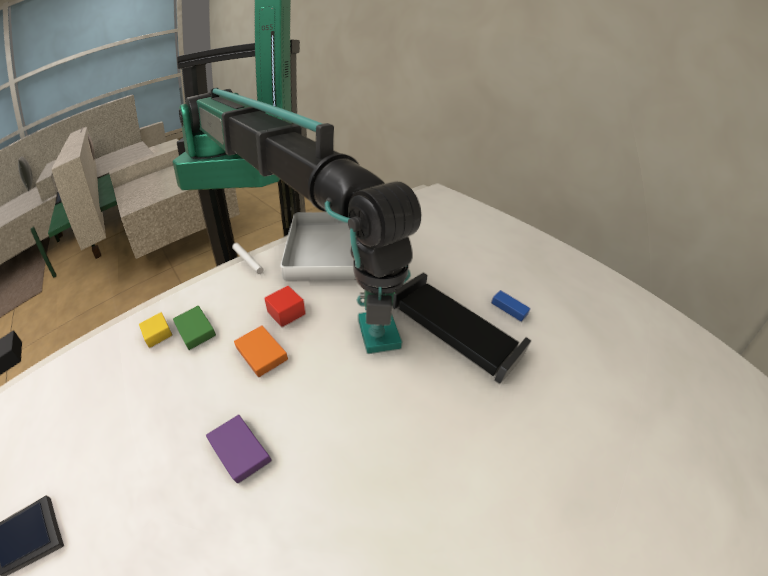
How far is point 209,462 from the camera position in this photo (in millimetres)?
349

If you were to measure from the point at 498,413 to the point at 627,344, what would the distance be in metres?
0.342

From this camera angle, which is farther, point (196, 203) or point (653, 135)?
point (196, 203)

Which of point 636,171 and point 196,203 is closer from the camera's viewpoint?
point 636,171

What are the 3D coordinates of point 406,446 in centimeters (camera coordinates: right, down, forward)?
(2.8, 20.0, 39.6)

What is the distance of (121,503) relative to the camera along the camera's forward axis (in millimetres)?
276

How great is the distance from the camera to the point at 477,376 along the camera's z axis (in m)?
0.486

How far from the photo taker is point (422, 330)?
0.554 m

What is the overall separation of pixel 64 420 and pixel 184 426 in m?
0.238

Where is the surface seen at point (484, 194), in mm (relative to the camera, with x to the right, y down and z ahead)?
(569, -529, 1814)

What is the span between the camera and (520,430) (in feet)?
1.358

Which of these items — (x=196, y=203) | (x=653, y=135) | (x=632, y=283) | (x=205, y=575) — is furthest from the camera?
(x=196, y=203)

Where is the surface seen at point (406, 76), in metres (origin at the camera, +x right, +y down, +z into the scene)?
(0.137, -1.289, 1.789)

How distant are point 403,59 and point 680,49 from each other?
5.017 feet

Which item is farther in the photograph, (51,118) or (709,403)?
(51,118)

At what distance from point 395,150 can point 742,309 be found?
2231mm

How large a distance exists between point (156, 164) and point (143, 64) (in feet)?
8.551

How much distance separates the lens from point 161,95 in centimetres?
340.5

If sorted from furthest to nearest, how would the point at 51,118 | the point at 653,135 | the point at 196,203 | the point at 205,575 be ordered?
the point at 51,118 > the point at 196,203 > the point at 653,135 > the point at 205,575

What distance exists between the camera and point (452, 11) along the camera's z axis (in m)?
1.364

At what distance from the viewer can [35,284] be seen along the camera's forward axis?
1718mm

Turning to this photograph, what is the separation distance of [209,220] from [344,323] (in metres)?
1.007

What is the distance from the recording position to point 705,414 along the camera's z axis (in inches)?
15.80
